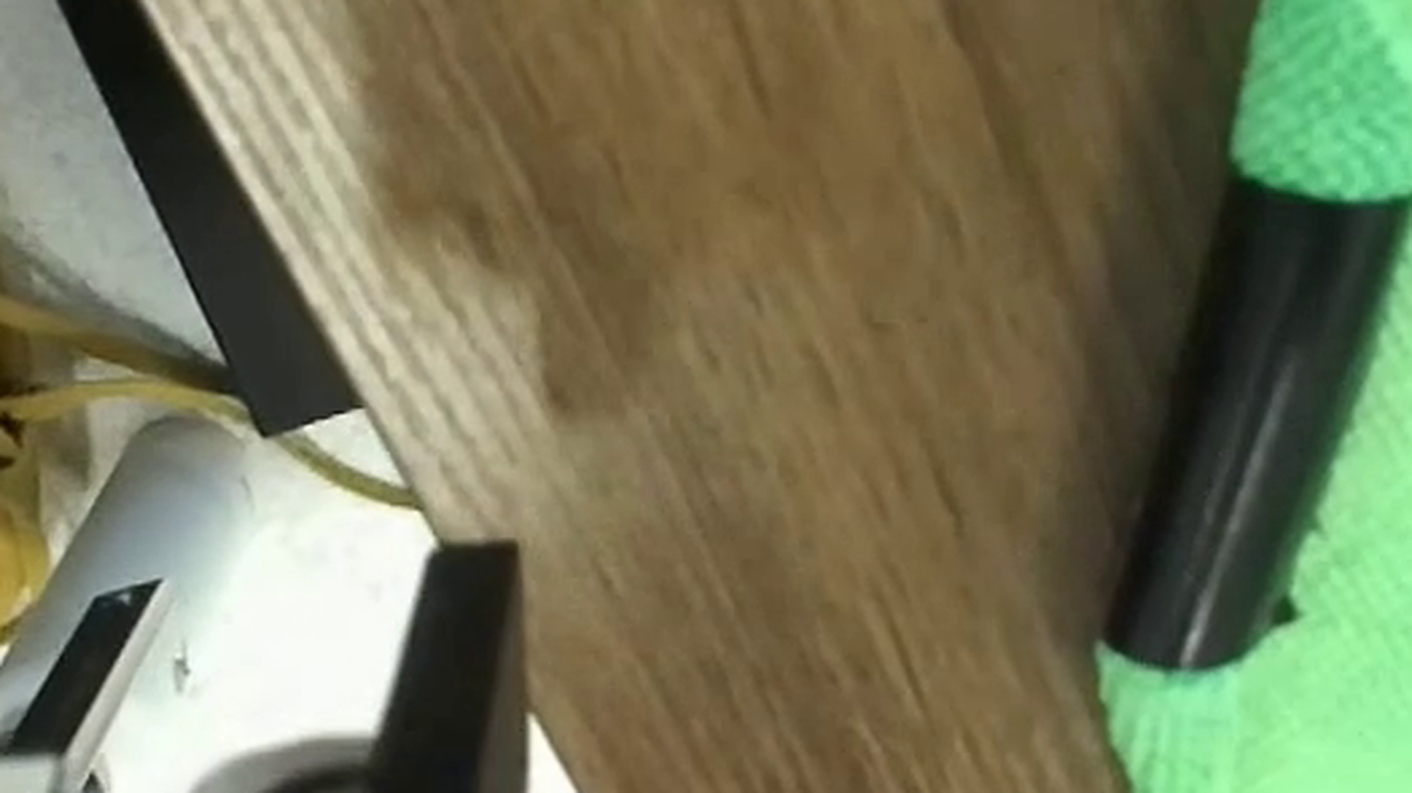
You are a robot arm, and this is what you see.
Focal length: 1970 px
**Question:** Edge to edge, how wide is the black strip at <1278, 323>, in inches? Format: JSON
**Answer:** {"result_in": 0.6}

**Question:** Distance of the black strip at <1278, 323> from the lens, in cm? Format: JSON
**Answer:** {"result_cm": 17.5}

